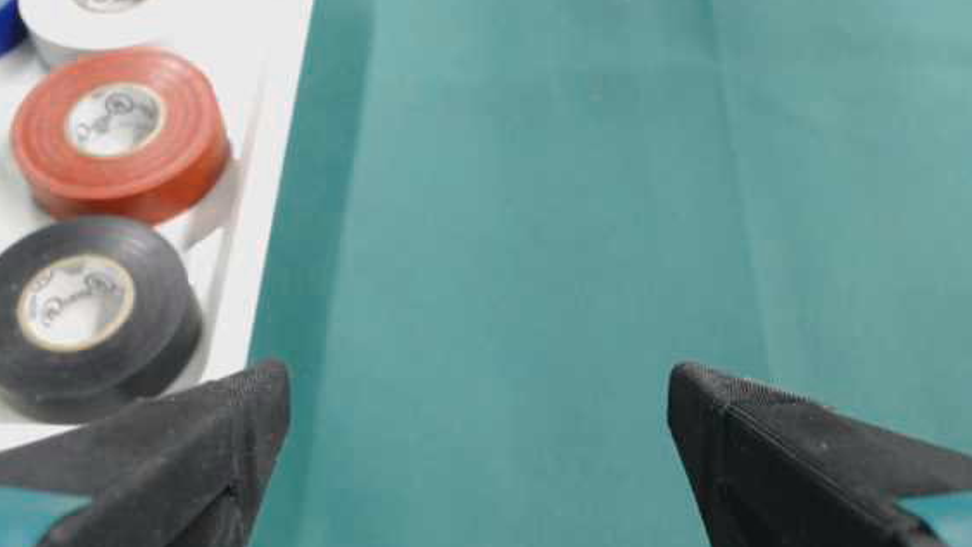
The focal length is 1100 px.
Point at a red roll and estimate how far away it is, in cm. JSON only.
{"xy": [121, 133], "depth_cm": 41.7}
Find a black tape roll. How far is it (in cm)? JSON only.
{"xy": [82, 316], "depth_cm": 37.0}
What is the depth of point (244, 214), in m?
0.341
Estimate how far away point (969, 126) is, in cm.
40.6
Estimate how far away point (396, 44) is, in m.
0.443
